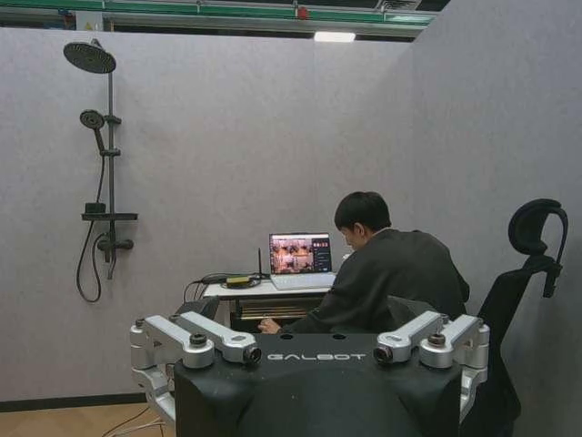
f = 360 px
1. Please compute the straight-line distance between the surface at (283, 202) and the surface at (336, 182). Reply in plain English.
It comes to 1.1 ft.
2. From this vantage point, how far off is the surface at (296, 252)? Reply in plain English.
Around 6.5 ft.
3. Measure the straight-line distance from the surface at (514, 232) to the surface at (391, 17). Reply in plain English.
Roughly 12.2 ft.
